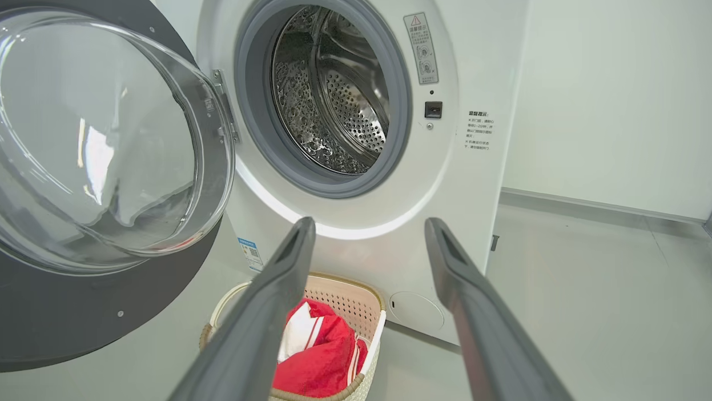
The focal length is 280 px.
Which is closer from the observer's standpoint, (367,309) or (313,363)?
(313,363)

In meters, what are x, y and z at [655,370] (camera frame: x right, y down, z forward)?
(0.542, 0.308, 0.472)

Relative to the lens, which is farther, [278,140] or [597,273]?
[597,273]

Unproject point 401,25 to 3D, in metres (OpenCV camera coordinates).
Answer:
(0.052, -0.202, 0.320)

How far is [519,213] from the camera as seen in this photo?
94.0 centimetres

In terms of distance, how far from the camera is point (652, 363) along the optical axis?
0.48 metres

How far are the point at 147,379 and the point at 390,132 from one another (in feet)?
2.14

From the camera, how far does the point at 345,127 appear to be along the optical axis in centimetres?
81.3

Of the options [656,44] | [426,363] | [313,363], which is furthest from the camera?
[656,44]

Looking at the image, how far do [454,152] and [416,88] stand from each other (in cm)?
9.3

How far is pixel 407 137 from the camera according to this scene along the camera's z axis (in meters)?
0.38

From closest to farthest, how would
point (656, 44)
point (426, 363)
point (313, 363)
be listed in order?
1. point (313, 363)
2. point (426, 363)
3. point (656, 44)

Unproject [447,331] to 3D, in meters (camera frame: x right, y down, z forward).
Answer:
(0.168, 0.238, 0.511)

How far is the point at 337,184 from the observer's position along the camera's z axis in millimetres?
484

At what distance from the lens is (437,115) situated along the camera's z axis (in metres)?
0.35

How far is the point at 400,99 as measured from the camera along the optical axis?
14.12 inches

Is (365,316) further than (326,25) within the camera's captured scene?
No

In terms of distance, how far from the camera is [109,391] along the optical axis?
0.52 m

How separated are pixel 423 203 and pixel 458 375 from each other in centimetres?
33.4

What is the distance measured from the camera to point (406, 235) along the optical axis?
0.44 metres

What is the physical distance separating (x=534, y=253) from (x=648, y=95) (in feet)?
1.56

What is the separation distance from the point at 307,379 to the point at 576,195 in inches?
35.60

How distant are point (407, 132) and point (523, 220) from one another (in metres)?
0.72
